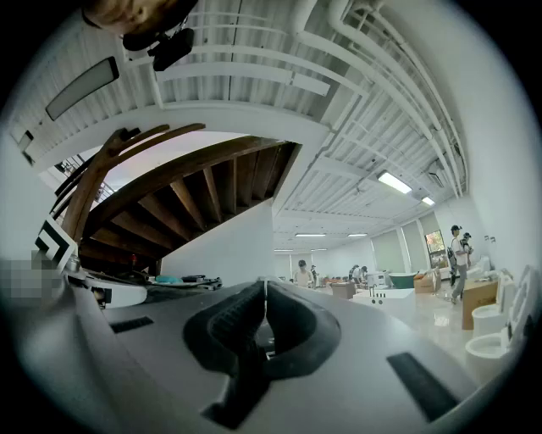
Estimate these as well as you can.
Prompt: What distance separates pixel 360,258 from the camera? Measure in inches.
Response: Around 193 inches

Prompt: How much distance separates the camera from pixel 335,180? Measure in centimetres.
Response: Around 205 centimetres

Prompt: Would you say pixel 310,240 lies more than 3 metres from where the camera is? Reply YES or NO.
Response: YES

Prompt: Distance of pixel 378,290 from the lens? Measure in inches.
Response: Around 84 inches

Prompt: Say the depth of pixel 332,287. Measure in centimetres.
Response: Around 423 centimetres

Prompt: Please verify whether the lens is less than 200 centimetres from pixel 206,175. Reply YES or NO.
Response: YES

